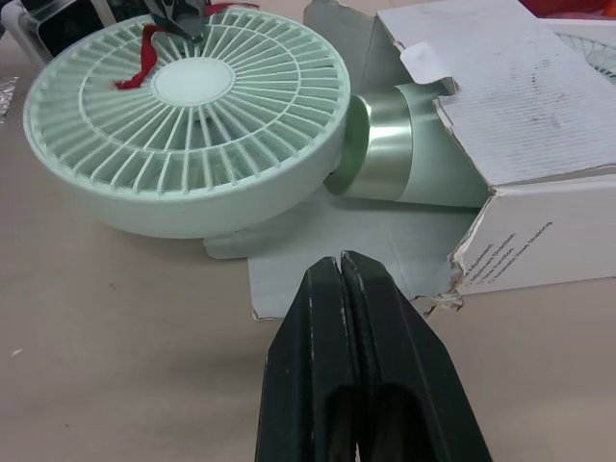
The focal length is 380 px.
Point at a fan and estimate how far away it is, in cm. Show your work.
Position in the image: (193, 126)
Edge pixels: (27, 139), (346, 113)
Size in pixels = sqrt((346 - 27)^2 + (139 - 113)^2) = 320 px
True size: about 12.5 cm
Distance = focal length * true size / size in pixels = 380 * 12.5 / 320 = 14.8 cm
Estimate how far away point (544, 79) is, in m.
0.173
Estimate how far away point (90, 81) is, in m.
0.165
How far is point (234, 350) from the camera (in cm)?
16.3
